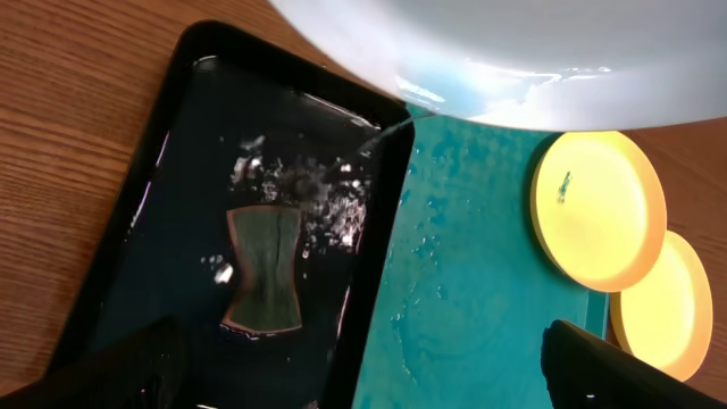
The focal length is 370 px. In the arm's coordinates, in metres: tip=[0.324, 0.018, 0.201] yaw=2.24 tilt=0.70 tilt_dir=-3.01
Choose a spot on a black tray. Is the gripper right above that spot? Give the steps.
Black tray: pixel (243, 91)
Where the gripper would land: (261, 282)
Offset right in the image ≈ -0.019 m
Offset up in the image ≈ 0.147 m
Image right, in the arm's axes = (cos(yaw), sin(yaw)) = (cos(2.24), sin(2.24)) = (-0.620, 0.784)
Image up, in the arm's axes = (-sin(yaw), cos(yaw)) = (-0.784, -0.620)
Move = offset right * image right + offset up * image up = -0.019 * (-0.620, 0.784) + 0.147 * (-0.784, -0.620) = (-0.103, -0.106) m
Target = tip + move = (0.324, 0.018) + (-0.103, -0.106) = (0.221, -0.088) m
Distance to move = sqrt((-0.103)^2 + (-0.106)^2) = 0.148 m
Lined up (within 0.02 m)? 0.148 >= 0.02, so no
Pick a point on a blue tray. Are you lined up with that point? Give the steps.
Blue tray: pixel (475, 291)
Where the gripper would land: (261, 282)
Offset right in the image ≈ 0.204 m
Offset up in the image ≈ -0.012 m
Image right, in the arm's axes = (cos(yaw), sin(yaw)) = (cos(2.24), sin(2.24)) = (-0.620, 0.784)
Image up, in the arm's axes = (-sin(yaw), cos(yaw)) = (-0.784, -0.620)
Move = offset right * image right + offset up * image up = 0.204 * (-0.620, 0.784) + (-0.012) * (-0.784, -0.620) = (-0.117, 0.167) m
Target = tip + move = (0.324, 0.018) + (-0.117, 0.167) = (0.207, 0.185) m
Distance to move = sqrt((-0.117)^2 + 0.167^2) = 0.204 m
Lined up (within 0.02 m)? 0.204 >= 0.02, so no
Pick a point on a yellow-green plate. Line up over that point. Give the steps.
Yellow-green plate: pixel (596, 194)
Where the gripper would land: (261, 282)
Offset right in the image ≈ 0.382 m
Offset up in the image ≈ 0.094 m
Image right, in the arm's axes = (cos(yaw), sin(yaw)) = (cos(2.24), sin(2.24)) = (-0.620, 0.784)
Image up, in the arm's axes = (-sin(yaw), cos(yaw)) = (-0.784, -0.620)
Move = offset right * image right + offset up * image up = 0.382 * (-0.620, 0.784) + 0.094 * (-0.784, -0.620) = (-0.311, 0.241) m
Target = tip + move = (0.324, 0.018) + (-0.311, 0.241) = (0.013, 0.259) m
Distance to move = sqrt((-0.311)^2 + 0.241^2) = 0.393 m
Lined up to begin with (within 0.02 m)? 0.393 >= 0.02, so no
